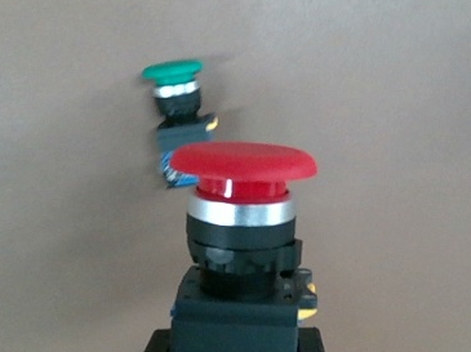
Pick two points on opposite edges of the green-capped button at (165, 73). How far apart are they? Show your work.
Real size ≈ 3.5 cm
Endpoints: (143, 76), (200, 70)
Size in pixels = √((200 - 143)² + (76 - 70)²) = 57 px
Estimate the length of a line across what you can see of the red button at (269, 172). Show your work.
Real size ≈ 3.4 cm
Endpoints: (187, 172), (315, 172)
Size in pixels = 315 - 187 = 128 px
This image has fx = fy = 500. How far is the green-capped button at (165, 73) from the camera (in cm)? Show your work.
Distance = focal length × real size / size in pixels = 500 × 3.5 / 57 = 30.7 cm
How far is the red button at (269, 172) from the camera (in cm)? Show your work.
Distance = focal length × real size / size in pixels = 500 × 3.4 / 128 = 13.3 cm
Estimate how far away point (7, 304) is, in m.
0.366
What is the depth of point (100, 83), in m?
0.331
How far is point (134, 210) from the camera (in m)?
0.354
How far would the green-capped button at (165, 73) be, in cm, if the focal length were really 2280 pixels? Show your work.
Distance = focal length × real size / size in pixels = 2280 × 3.5 / 57 = 140.0 cm
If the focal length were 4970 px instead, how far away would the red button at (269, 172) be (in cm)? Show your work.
Distance = focal length × real size / size in pixels = 4970 × 3.4 / 128 = 132.0 cm
